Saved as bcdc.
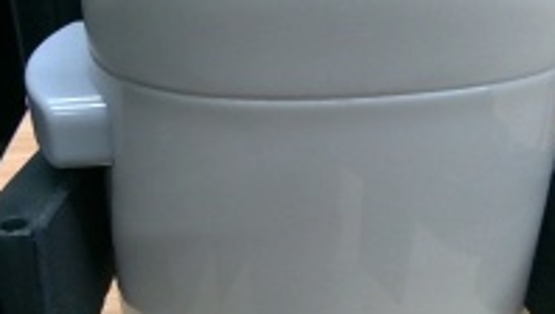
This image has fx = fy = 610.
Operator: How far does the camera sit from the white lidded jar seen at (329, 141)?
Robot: The camera sees the white lidded jar seen at (329, 141) at a depth of 6.4 cm.
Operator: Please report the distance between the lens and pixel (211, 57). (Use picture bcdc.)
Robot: The estimated depth of pixel (211, 57) from the camera is 6.2 cm.
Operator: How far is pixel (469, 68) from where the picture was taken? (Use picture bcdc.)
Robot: Pixel (469, 68) lies at roughly 6.4 cm from the camera.
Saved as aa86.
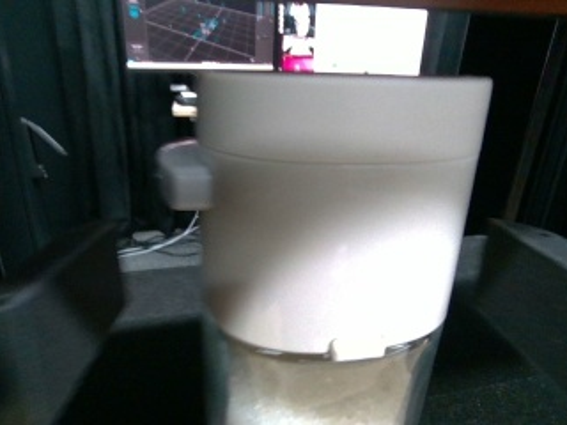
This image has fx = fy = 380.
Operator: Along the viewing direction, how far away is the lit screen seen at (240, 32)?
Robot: The image puts the lit screen seen at (240, 32) at a depth of 143.1 cm.
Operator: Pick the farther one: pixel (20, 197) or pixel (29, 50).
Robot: Between pixel (20, 197) and pixel (29, 50), the more distant from the lens is pixel (29, 50).
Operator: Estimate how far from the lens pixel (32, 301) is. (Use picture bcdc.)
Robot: From the lens, pixel (32, 301) is about 7.0 cm away.
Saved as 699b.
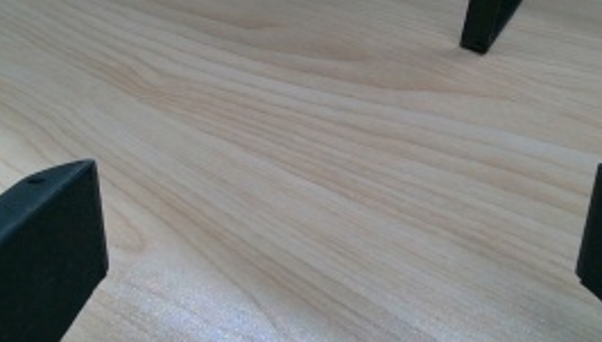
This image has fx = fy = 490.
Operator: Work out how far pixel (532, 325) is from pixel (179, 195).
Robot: The distance separating pixel (532, 325) and pixel (179, 195) is roughly 12.8 cm.
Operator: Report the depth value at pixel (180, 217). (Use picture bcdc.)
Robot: The estimated depth of pixel (180, 217) from the camera is 7.2 cm.
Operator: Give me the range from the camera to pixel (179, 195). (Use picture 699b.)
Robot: Pixel (179, 195) sits 18.9 cm from the camera.
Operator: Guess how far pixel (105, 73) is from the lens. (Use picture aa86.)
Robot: The estimated depth of pixel (105, 73) from the camera is 156.1 cm.
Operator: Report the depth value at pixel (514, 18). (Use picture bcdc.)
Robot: The distance from the camera to pixel (514, 18) is 6.4 cm.
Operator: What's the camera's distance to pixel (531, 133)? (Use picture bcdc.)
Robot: Pixel (531, 133) sits 7.3 cm from the camera.
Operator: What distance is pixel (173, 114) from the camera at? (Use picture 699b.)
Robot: The estimated depth of pixel (173, 114) from the camera is 22.8 cm.
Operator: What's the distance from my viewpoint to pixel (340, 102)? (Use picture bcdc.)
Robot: The depth of pixel (340, 102) is 6.3 cm.
